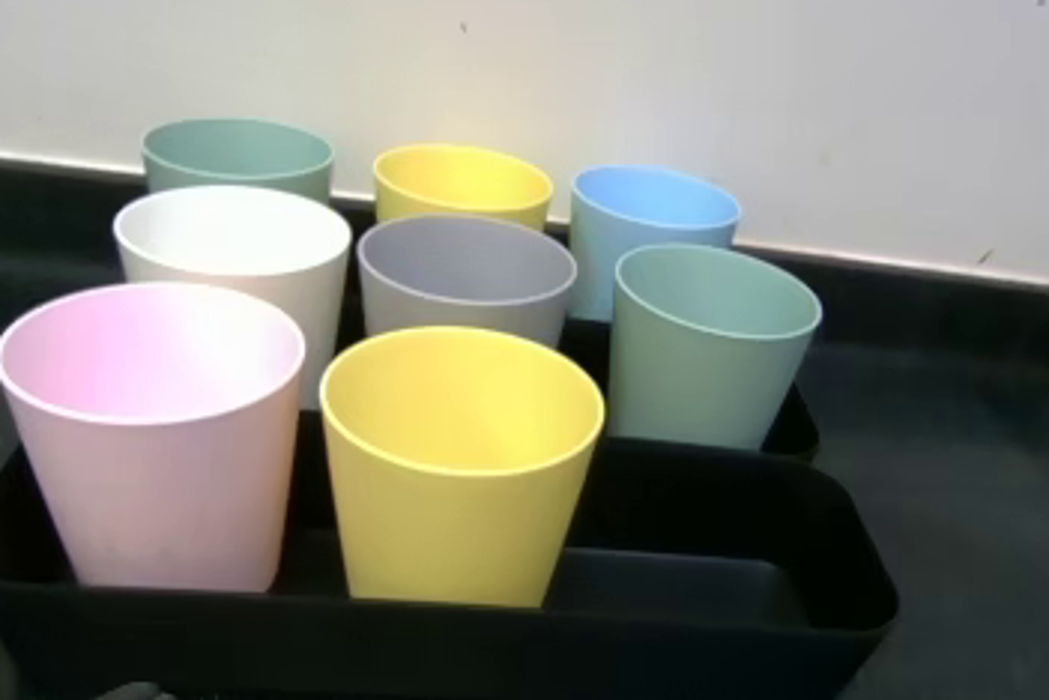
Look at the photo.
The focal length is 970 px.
Query: If you're looking at the white cup located at (252,240) in the image and want to look at the yellow cup located at (458,405) next, which way do you shift your gaze, right or left?
Result: right
Query: Suppose the camera were aimed squarely at the white cup located at (252,240). Which way, left or right, should it pan to center the yellow cup located at (458,405)?
Result: right
Query: A vertical line starts at the photo's centre and slides sideways. To reach a side edge without ever crossing the black tray located at (745,596), which way should it slide, left or right?
Result: left
